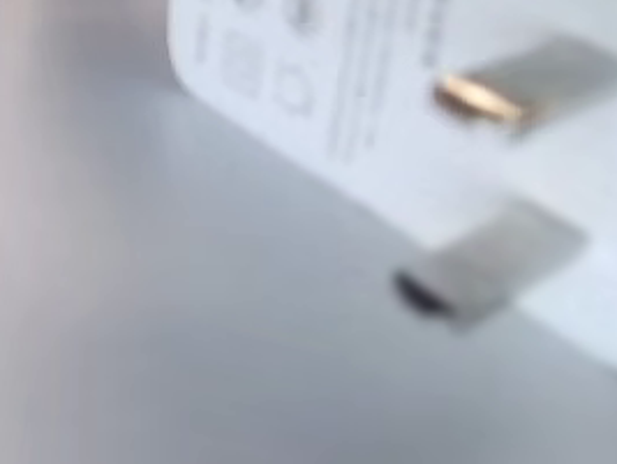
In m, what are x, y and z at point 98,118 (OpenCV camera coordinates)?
(-0.020, -0.011, 0.091)

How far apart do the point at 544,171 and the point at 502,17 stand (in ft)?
0.037

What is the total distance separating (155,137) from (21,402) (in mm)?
36

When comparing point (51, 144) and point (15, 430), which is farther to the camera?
point (51, 144)

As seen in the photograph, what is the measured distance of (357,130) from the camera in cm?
8.0

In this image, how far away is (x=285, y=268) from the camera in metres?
0.076

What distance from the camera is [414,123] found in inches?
2.96

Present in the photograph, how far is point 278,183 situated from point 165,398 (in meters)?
0.028

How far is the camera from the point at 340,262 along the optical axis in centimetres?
7.7

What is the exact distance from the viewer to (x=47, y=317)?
6.7cm

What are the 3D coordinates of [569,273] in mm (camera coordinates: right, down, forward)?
(19, 3, 69)

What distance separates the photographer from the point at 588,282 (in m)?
0.069

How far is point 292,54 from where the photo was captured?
0.083 meters

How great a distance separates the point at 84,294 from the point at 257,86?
0.028m

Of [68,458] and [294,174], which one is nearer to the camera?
[68,458]

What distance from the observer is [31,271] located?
0.233ft

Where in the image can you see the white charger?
[465,102]
